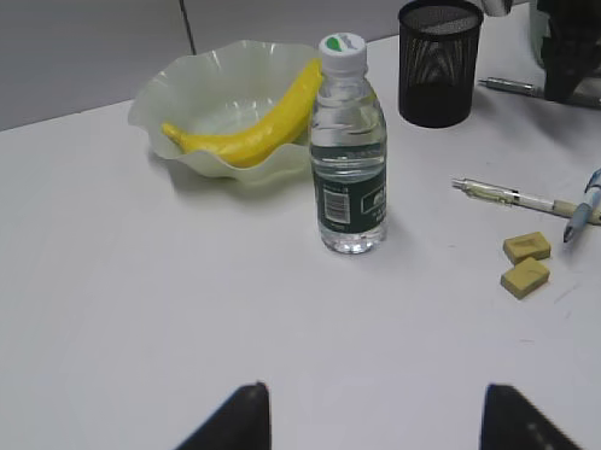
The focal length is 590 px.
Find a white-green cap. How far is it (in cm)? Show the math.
Pixel: (343, 48)
Edge pixels: (320, 54), (366, 54)
Size in pixels = 366 - 320 = 46 px
Real size ≈ 3.0 cm
Depth = focal length · real size / size in pixels = 590 · 3.0 / 46 = 38.5 cm
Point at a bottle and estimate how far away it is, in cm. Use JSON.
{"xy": [349, 135], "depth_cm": 41.5}
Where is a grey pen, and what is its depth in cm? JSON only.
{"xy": [477, 190], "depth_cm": 53.6}
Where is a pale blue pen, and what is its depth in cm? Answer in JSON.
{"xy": [600, 180], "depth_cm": 52.3}
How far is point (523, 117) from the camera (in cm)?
62.2
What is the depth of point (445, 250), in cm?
49.3
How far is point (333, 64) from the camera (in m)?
0.39
